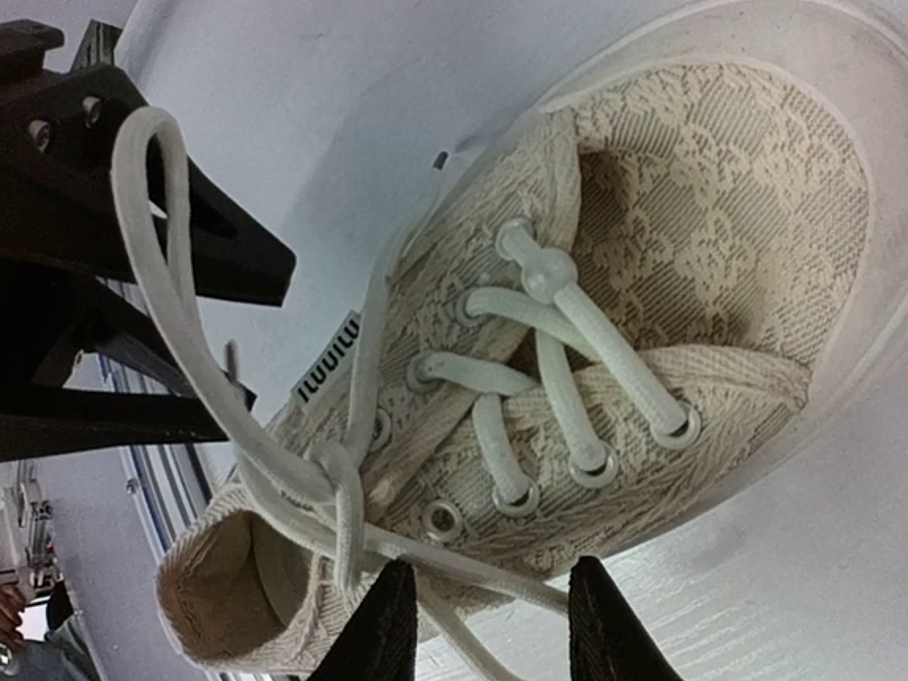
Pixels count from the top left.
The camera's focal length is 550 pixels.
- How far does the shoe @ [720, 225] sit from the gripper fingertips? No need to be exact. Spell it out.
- Eight centimetres
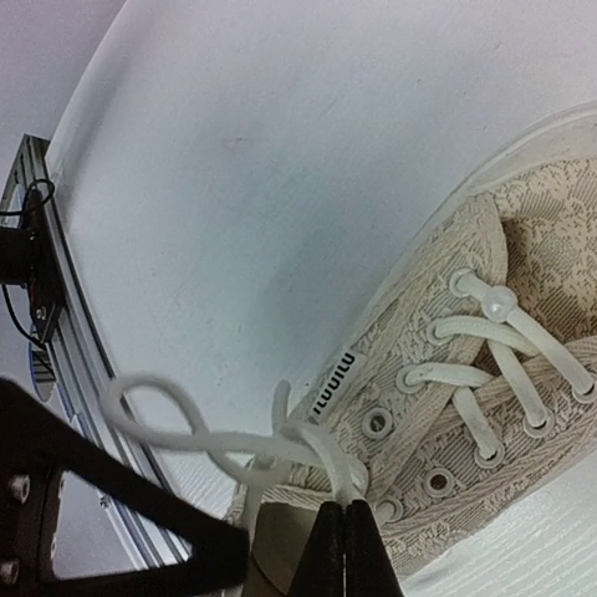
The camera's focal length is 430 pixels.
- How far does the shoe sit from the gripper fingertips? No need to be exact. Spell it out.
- Six centimetres
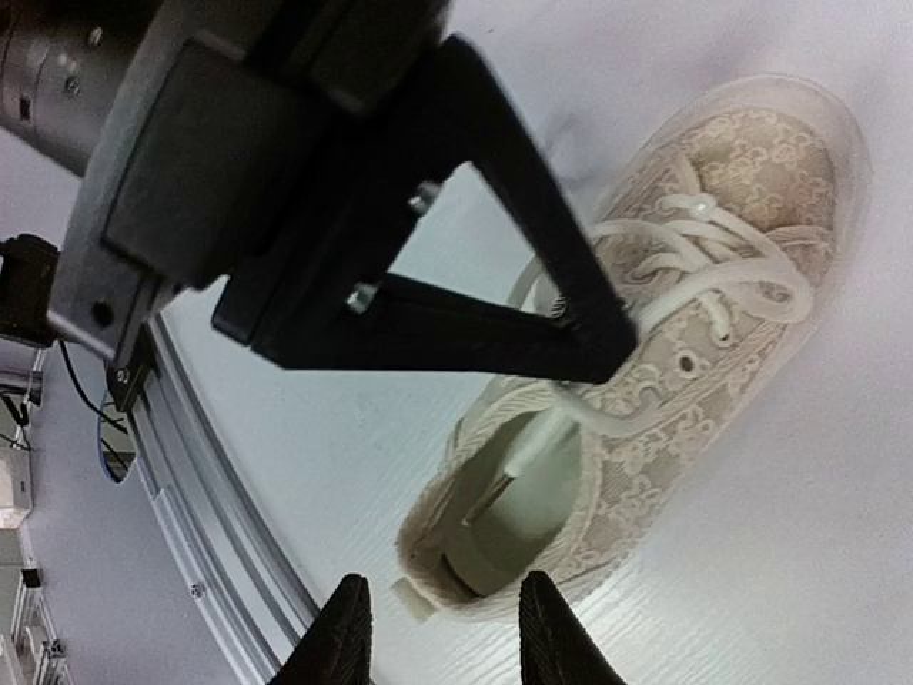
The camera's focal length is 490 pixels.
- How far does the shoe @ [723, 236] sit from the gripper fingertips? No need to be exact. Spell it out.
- Thirteen centimetres
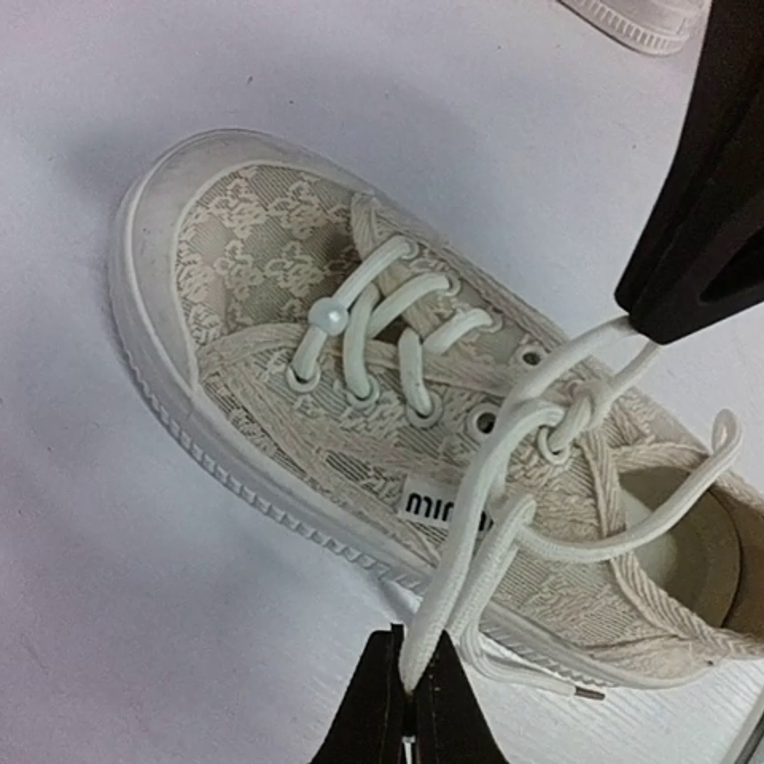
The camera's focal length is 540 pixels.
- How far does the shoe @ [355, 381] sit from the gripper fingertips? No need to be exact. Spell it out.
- Six centimetres
